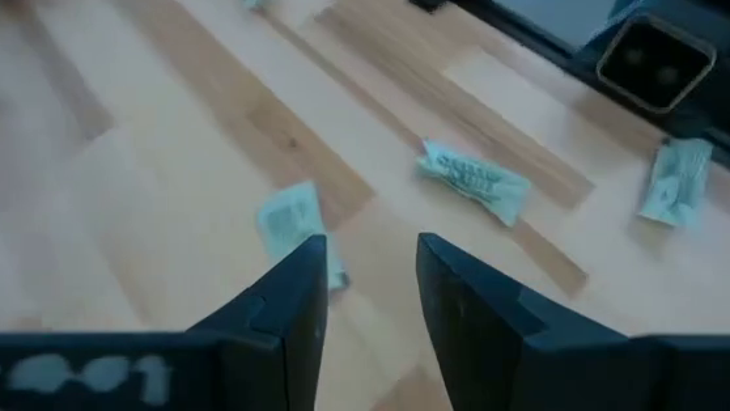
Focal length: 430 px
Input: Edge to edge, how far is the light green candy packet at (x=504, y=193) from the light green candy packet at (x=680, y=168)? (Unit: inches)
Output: 2.1
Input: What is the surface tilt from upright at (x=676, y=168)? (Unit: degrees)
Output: 67
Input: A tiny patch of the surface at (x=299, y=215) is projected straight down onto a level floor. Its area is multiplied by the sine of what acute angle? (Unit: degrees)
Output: 87
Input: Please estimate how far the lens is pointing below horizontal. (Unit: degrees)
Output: 64
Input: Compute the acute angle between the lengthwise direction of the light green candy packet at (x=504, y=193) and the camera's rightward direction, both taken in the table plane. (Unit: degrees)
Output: 28
